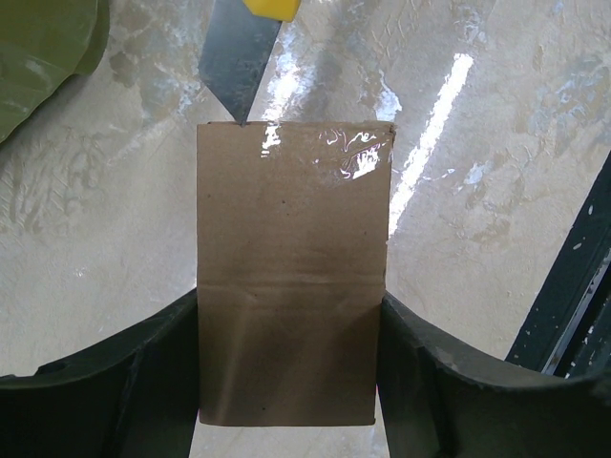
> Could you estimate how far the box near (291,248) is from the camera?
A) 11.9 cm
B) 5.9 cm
A) 11.9 cm
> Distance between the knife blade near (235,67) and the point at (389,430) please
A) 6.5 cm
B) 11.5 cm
B) 11.5 cm
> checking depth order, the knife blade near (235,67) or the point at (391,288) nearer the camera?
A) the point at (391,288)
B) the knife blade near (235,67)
B) the knife blade near (235,67)
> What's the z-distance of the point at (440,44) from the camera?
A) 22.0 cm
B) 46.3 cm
A) 22.0 cm
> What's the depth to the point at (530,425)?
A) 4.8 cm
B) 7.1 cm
A) 4.8 cm
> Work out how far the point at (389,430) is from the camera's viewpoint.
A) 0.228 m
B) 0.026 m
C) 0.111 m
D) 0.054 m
C) 0.111 m
